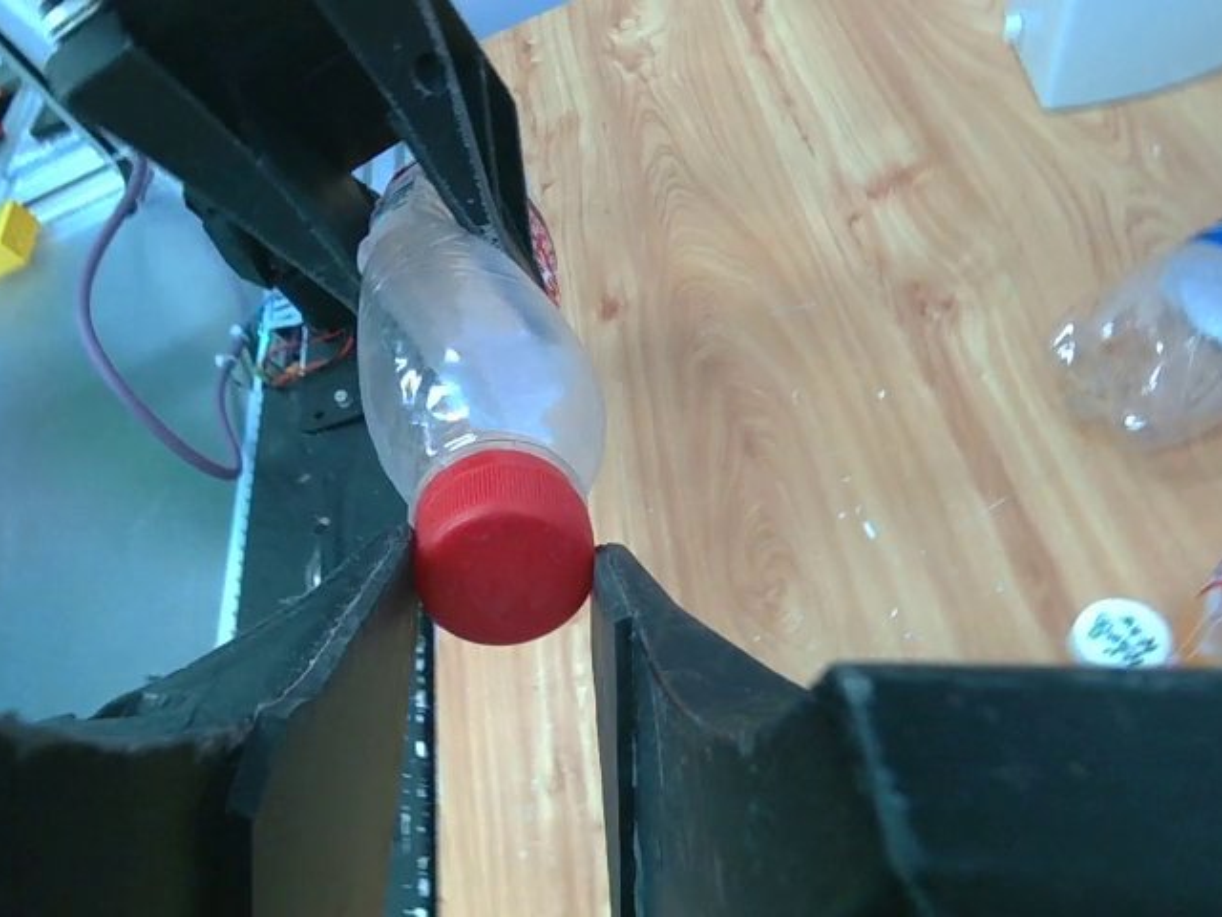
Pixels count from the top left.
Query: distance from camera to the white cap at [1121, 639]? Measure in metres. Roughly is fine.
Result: 0.29 m.
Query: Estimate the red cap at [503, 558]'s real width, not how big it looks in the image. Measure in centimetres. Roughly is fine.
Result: 3 cm.
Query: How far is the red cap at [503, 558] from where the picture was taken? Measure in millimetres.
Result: 133 mm.
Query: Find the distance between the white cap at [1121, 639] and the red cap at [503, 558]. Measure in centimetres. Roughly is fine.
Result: 27 cm.
